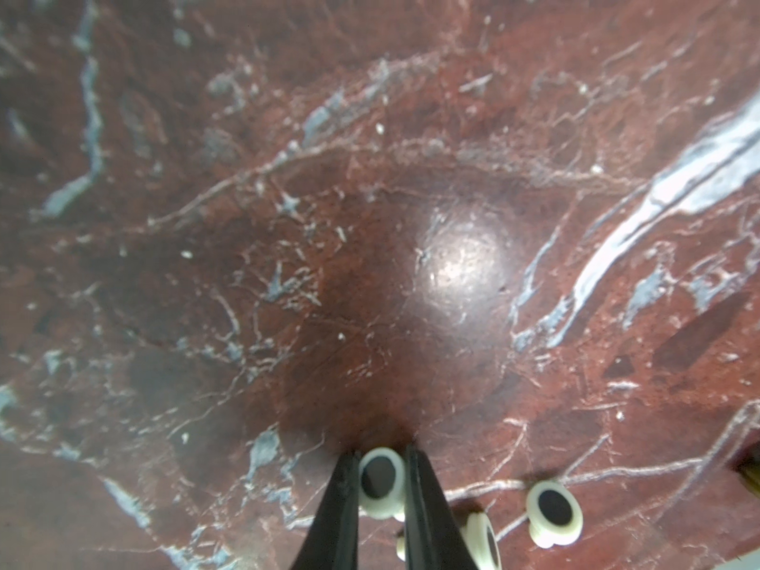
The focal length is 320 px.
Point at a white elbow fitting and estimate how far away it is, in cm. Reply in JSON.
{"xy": [554, 509], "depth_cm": 10.1}
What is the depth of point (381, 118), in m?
0.063
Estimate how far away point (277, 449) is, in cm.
9.2
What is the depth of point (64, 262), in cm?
6.7
